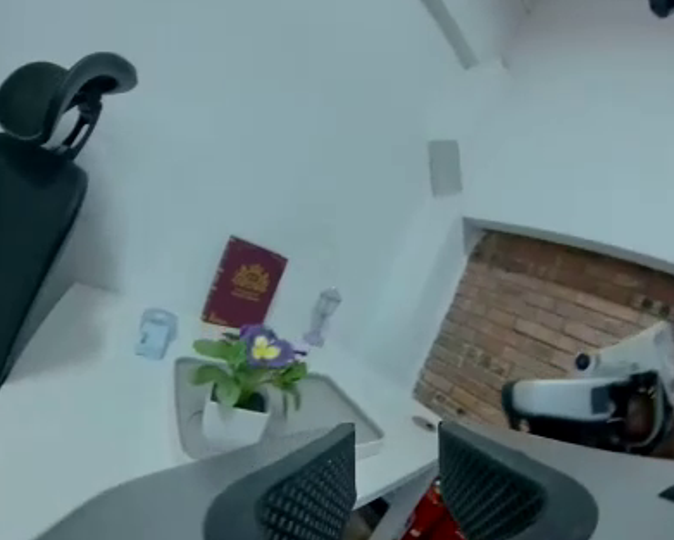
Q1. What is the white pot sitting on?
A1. A grey tray

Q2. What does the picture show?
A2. A robot gripper's dark fingers are in front of a white surface with a potted flower on a tray, a dark red booklet and a few small items, with a brick area to the right.

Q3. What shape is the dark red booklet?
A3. It is rectangular.

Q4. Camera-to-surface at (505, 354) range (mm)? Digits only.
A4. 792

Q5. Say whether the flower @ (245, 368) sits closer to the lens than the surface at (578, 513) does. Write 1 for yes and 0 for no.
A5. 0

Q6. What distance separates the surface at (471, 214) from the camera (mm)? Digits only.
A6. 934

